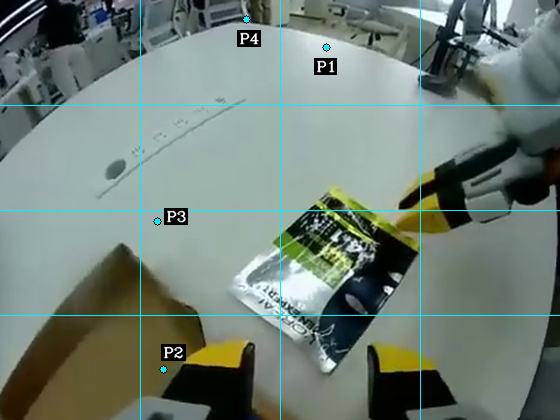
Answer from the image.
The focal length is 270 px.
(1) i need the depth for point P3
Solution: 283 mm
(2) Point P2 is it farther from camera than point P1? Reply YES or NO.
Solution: NO
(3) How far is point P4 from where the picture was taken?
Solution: 2383 mm
